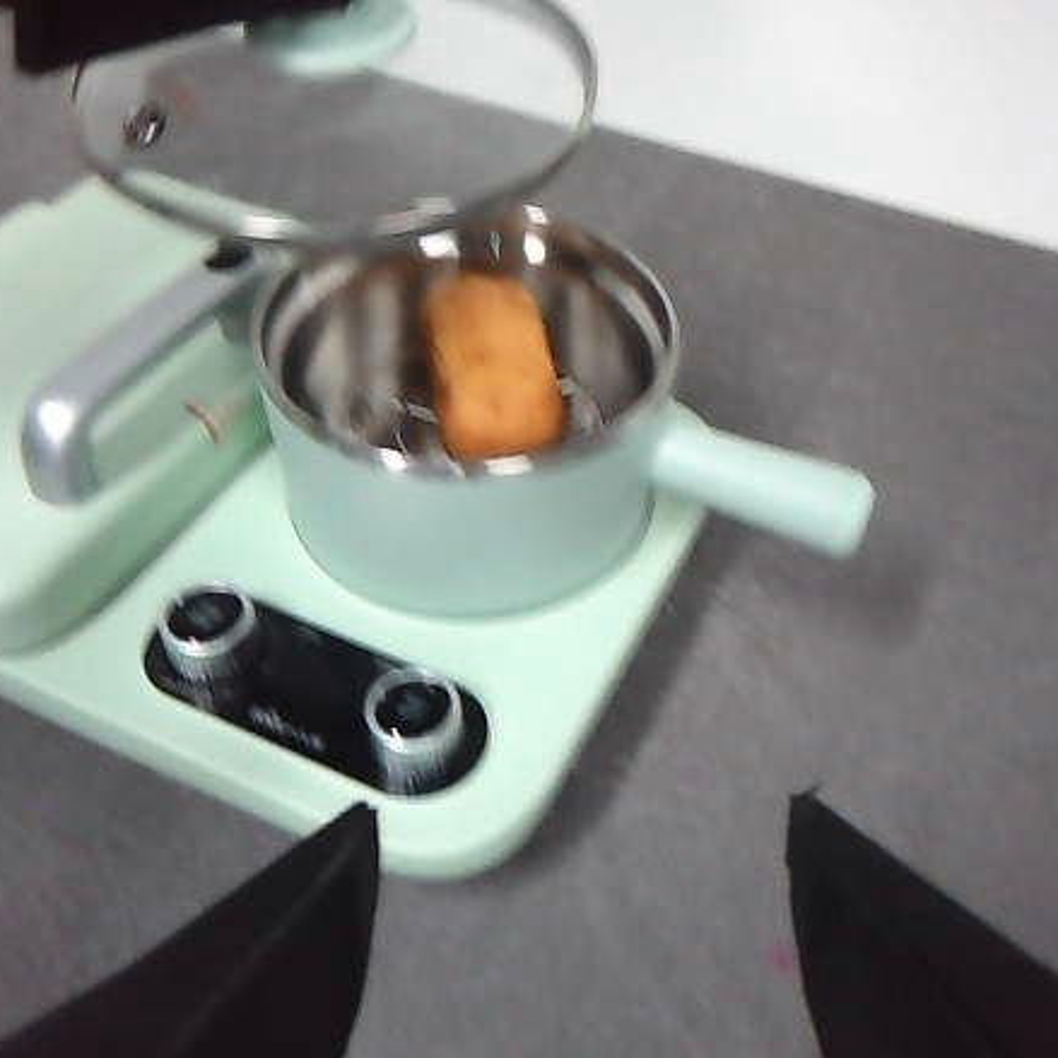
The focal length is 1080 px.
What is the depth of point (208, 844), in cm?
41.2
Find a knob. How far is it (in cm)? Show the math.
Position in the image: (210, 620)
Edge pixels: (160, 632), (256, 632)
Apparent size = 256 - 160 = 96 px
Physical size: about 3.2 cm
Distance = focal length * physical size / apparent size = 1080 * 3.2 / 96 = 36.0 cm
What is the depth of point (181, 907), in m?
0.397
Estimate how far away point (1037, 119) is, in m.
0.672
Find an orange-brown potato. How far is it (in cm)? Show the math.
Position in the image: (500, 403)
Edge pixels: (434, 371), (549, 355)
Apparent size = sqrt((549 - 434)^2 + (371 - 355)^2) = 116 px
Physical size: about 4.3 cm
Distance = focal length * physical size / apparent size = 1080 * 4.3 / 116 = 40.0 cm
